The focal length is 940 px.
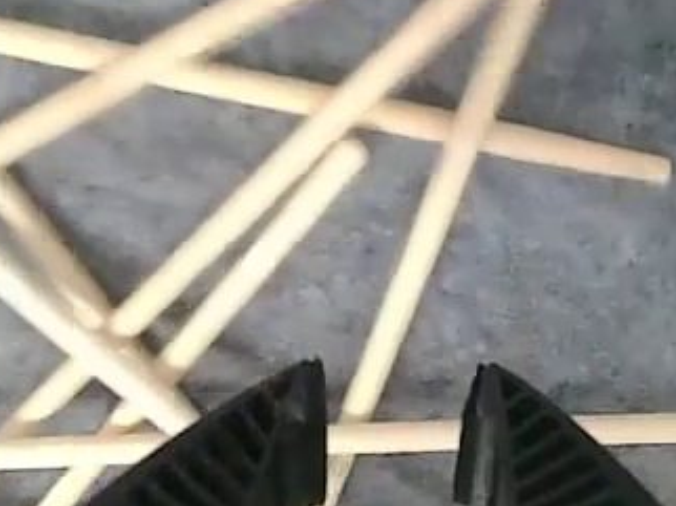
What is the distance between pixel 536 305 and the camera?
0.177 m

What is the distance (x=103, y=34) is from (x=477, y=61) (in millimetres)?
65

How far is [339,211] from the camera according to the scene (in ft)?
0.571

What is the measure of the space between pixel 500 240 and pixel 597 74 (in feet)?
0.113

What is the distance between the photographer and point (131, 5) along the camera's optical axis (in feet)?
0.540

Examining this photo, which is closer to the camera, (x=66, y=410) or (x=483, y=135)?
(x=483, y=135)

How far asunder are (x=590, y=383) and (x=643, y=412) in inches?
0.49

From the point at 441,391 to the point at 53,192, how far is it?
3.26 inches

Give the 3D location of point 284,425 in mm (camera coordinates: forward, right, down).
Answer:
(117, -7, 21)

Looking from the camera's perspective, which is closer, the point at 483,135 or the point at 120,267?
the point at 483,135

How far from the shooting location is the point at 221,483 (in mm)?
106

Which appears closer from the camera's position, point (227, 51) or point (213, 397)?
point (227, 51)

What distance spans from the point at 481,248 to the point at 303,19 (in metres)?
0.052

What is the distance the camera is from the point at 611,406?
18.4 cm

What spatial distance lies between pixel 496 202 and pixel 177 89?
0.198 feet

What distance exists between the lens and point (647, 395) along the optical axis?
182 mm

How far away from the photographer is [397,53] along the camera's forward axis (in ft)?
0.530

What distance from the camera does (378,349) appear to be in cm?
18.4

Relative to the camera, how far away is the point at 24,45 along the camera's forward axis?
0.551ft

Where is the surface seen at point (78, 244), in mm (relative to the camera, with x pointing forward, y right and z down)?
(182, -49, -2)

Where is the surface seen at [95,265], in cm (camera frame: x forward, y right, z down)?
(18.3, -4.6, 0.2)
